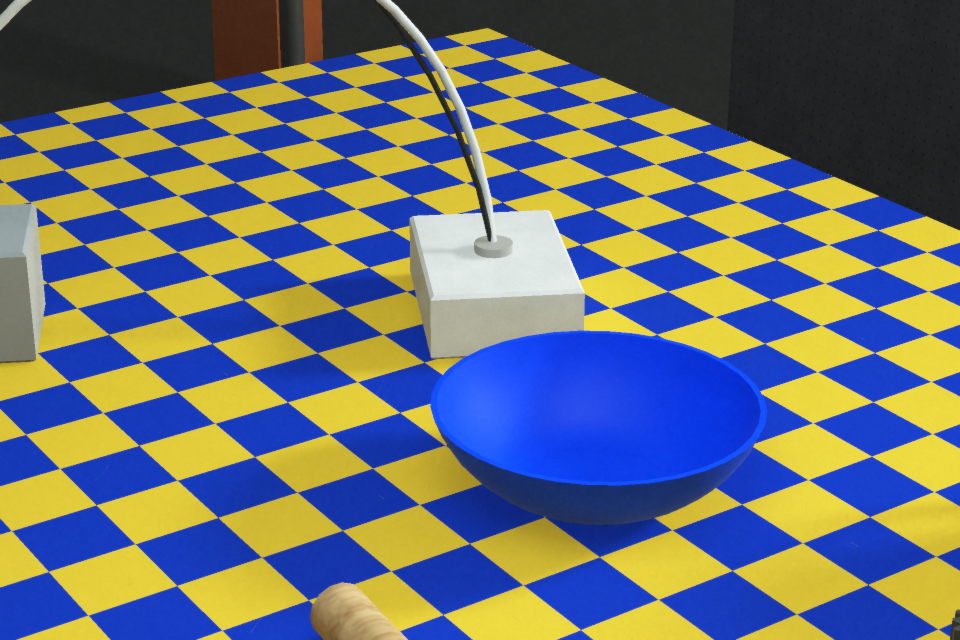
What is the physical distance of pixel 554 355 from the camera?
1.006 meters

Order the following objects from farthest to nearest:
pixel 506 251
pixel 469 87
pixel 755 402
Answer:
pixel 469 87 → pixel 506 251 → pixel 755 402

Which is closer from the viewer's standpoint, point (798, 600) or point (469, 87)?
point (798, 600)

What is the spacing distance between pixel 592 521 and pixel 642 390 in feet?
0.391

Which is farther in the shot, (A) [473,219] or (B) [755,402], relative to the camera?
(A) [473,219]

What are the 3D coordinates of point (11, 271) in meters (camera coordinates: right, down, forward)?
(-0.244, -0.025, 1.051)

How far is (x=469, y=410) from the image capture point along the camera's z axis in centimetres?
97.2

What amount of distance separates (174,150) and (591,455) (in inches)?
19.97

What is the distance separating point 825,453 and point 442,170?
17.08 inches

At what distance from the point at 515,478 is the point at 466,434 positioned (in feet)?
0.266

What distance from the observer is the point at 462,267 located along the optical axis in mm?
1099

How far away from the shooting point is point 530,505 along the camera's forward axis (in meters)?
0.898

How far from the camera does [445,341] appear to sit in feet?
3.528

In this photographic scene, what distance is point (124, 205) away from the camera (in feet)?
4.201

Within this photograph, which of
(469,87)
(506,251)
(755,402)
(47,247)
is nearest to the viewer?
(755,402)

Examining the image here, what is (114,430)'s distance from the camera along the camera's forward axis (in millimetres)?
1006

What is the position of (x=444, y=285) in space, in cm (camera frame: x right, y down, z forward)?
(-1.9, -1.8, 107.7)

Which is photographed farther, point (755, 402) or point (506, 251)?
point (506, 251)

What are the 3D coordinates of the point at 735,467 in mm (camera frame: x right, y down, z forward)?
(114, 66, 903)

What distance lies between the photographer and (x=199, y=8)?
4.273 metres

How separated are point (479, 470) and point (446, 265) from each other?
0.227 meters

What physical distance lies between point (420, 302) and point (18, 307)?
0.219m

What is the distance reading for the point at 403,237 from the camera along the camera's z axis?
1.235 metres
